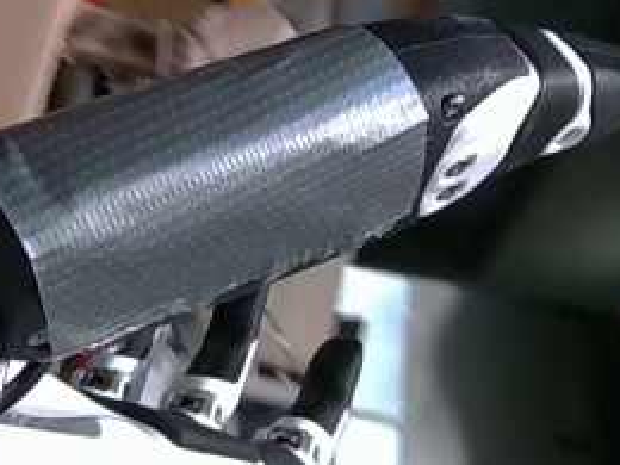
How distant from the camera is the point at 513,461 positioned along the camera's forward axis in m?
5.434

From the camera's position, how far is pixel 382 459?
515.6 cm

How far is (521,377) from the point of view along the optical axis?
5.600 m

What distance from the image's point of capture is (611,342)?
571.3 centimetres

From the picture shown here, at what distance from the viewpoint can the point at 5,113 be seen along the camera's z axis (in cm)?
44.3

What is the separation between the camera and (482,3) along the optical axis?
439.4 centimetres
